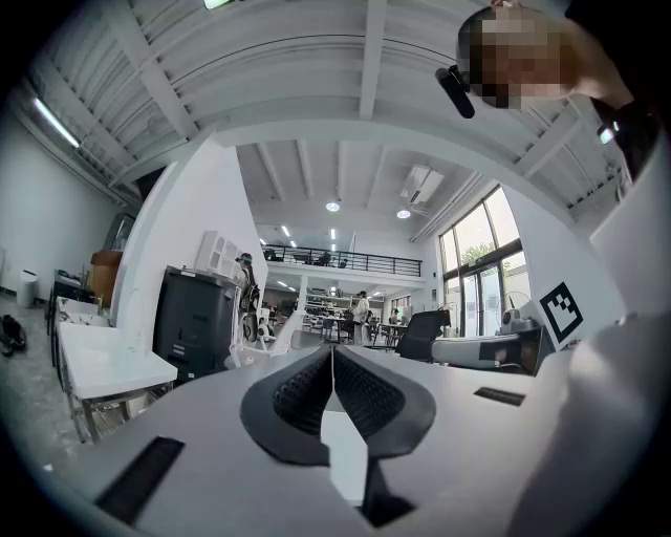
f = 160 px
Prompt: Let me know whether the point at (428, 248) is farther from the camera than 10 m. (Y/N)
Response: N

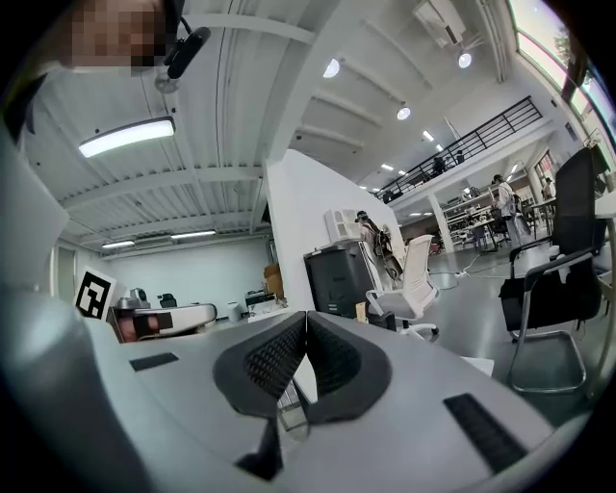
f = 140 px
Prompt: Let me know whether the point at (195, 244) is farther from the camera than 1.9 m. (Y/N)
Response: Y

